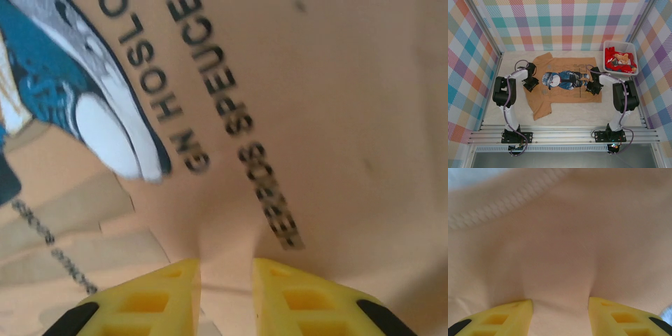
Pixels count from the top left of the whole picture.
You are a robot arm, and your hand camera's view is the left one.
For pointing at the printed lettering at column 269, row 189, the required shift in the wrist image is up.
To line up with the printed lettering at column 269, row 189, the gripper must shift right.
